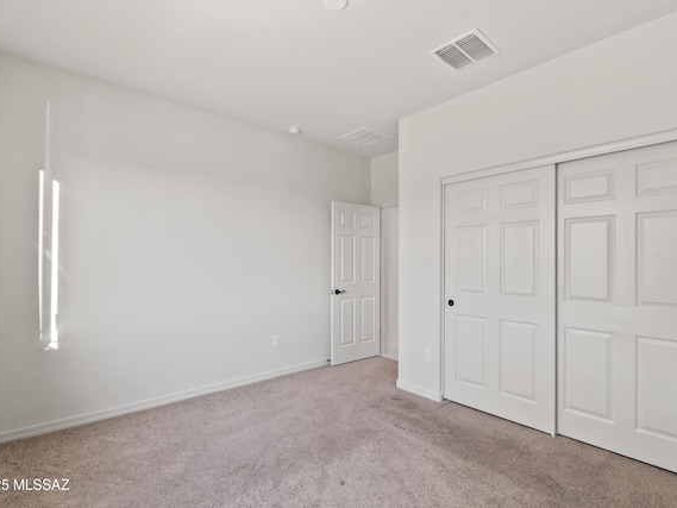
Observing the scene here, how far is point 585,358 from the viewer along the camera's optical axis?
2461mm

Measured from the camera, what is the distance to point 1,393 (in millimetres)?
2572

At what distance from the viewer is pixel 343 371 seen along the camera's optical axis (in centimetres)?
415

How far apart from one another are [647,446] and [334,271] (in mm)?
3181

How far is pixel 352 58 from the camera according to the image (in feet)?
8.60

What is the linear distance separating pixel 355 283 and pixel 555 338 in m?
2.48

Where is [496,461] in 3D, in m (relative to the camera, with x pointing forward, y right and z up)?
(2.26, 1.04, -1.36)

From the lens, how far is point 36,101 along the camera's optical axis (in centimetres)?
272

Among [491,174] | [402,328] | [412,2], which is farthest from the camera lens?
[402,328]

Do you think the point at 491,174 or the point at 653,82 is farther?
the point at 491,174

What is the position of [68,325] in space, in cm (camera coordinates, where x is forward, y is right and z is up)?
(281, -214, -57)

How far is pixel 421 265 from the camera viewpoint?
11.4ft

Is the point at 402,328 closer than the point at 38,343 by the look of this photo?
No

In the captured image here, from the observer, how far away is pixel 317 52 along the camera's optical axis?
2.55 m

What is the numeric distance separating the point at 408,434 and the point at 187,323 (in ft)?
7.39

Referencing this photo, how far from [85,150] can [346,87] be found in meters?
2.24

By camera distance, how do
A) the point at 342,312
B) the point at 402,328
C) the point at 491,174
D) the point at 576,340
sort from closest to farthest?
the point at 576,340, the point at 491,174, the point at 402,328, the point at 342,312

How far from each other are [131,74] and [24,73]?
28.1 inches

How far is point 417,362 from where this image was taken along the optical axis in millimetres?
3480

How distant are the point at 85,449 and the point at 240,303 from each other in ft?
5.55

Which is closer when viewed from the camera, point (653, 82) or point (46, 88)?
point (653, 82)

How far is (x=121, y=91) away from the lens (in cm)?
310

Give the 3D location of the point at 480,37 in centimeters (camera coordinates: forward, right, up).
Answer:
(233, 96, 146)
